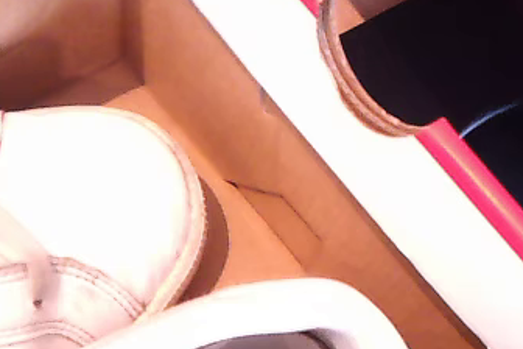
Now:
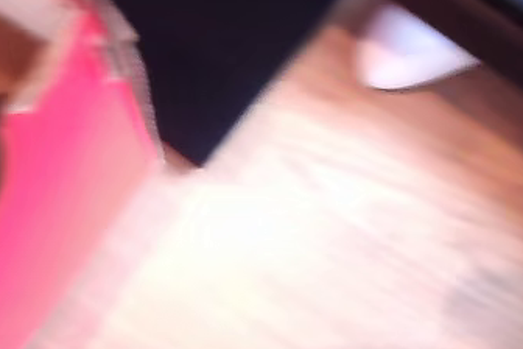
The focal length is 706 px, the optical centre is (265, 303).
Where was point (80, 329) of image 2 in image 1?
out of view
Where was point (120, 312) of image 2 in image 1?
out of view
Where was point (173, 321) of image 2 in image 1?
out of view
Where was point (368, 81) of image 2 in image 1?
out of view
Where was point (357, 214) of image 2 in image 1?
out of view
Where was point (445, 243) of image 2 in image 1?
out of view
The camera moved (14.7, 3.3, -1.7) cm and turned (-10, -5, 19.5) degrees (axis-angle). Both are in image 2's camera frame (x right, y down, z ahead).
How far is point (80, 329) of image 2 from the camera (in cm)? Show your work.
Same point in image 1: out of view, so can't triangulate
Depth by eye ~ 27.1 cm
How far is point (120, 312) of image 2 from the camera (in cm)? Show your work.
Same point in image 1: out of view, so can't triangulate
Depth by eye ~ 27.3 cm
